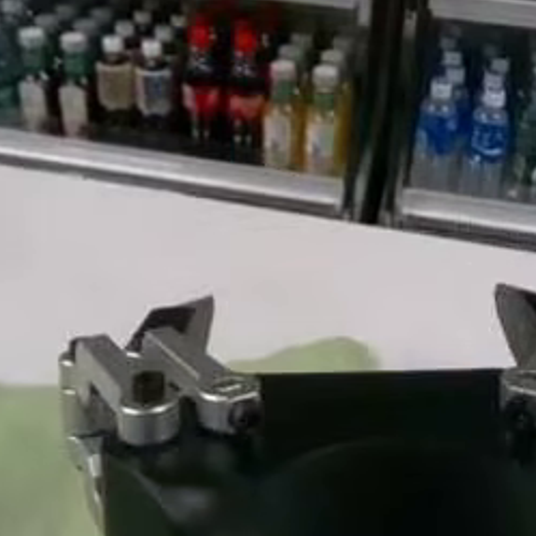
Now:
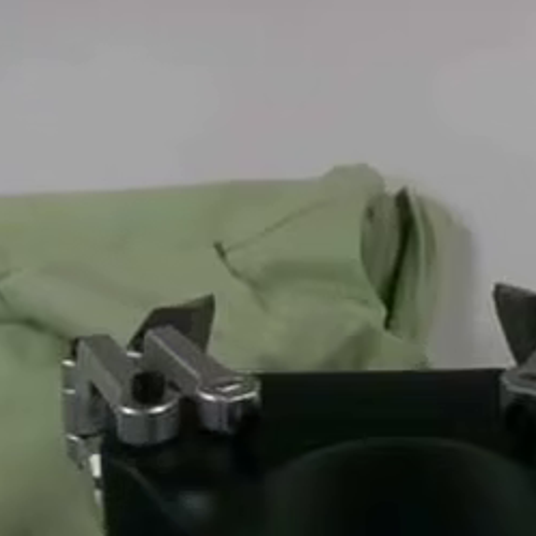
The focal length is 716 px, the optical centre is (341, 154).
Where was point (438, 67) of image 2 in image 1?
out of view
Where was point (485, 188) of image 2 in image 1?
out of view
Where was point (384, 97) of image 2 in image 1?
out of view
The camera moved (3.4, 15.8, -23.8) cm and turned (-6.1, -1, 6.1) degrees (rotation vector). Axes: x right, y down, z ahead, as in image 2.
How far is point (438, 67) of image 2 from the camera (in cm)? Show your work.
Same point in image 1: out of view, so can't triangulate
Estimated depth ≈ 49.4 cm
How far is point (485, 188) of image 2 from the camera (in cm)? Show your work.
Same point in image 1: out of view, so can't triangulate
Estimated depth ≈ 39.3 cm
